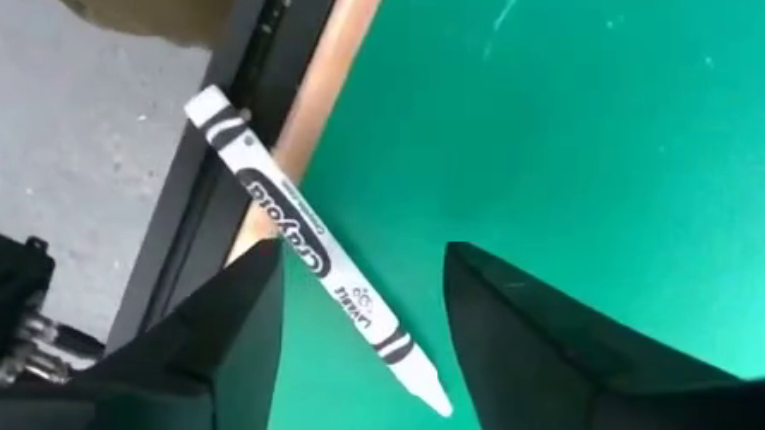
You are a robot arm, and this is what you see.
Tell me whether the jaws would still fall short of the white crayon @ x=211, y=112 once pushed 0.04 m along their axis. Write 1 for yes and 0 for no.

0

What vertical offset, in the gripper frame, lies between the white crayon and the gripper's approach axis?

up 0.027 m

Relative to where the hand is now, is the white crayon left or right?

left

